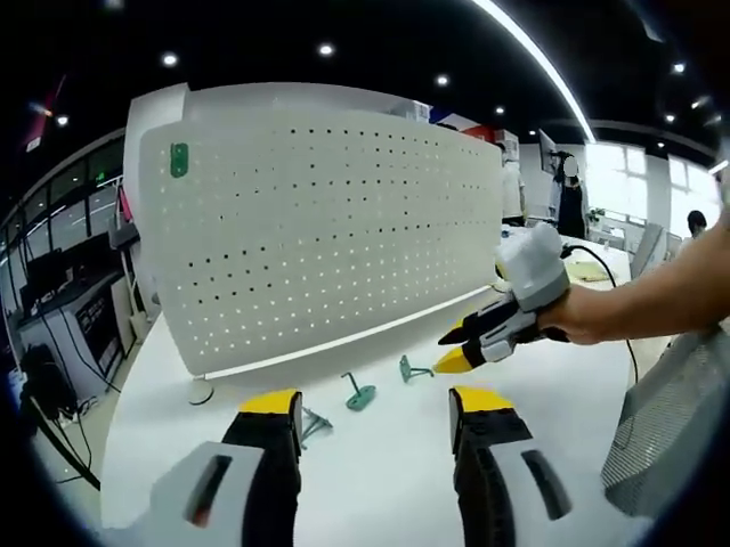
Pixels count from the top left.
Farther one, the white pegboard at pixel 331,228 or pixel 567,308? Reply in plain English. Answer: The white pegboard at pixel 331,228, I'd say.
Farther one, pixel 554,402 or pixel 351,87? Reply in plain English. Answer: Pixel 351,87, I'd say.
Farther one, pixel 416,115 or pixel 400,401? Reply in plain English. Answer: Pixel 416,115, I'd say.
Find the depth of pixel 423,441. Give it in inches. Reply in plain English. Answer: Close to 8.2 inches.
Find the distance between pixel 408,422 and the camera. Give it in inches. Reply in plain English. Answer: Roughly 9.3 inches from the viewpoint.
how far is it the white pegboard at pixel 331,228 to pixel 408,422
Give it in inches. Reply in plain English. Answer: Roughly 10.7 inches.
